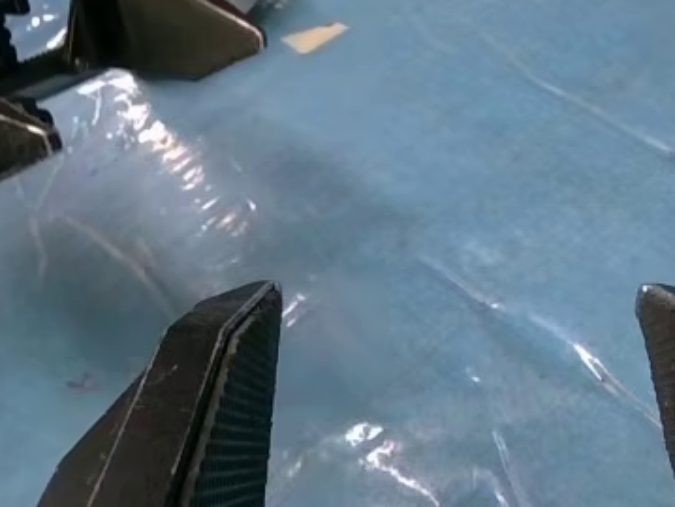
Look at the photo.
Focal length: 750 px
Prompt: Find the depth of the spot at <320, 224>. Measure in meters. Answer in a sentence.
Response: The picture puts the spot at <320, 224> at a depth of 0.248 metres.

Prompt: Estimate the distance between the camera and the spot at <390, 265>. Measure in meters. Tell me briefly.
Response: The camera depth at the spot at <390, 265> is 0.219 metres.

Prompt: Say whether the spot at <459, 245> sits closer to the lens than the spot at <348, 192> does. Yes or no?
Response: yes

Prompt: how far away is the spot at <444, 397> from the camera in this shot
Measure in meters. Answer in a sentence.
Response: From the viewpoint of this photo, the spot at <444, 397> is 0.181 metres away.

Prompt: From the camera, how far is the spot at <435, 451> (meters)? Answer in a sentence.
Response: The spot at <435, 451> appears at a camera distance of 0.171 metres.

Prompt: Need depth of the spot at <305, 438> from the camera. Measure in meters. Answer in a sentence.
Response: The z-distance from the camera to the spot at <305, 438> is 0.191 metres.

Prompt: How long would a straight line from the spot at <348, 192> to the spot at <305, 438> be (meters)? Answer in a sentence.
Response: As the crow flies, the spot at <348, 192> to the spot at <305, 438> is 0.094 metres.

